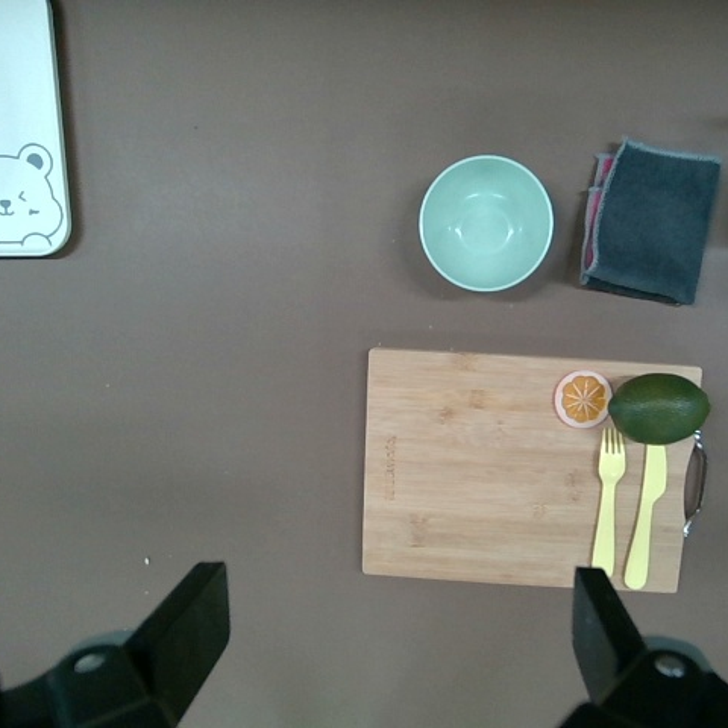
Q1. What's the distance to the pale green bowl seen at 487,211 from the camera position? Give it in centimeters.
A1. 56.3 cm

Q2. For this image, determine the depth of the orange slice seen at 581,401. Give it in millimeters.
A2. 579 mm

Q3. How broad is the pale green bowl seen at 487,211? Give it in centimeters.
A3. 12.0 cm

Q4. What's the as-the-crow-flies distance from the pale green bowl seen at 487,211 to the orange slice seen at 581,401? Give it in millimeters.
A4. 206 mm

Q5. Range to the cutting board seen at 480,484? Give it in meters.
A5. 0.598 m

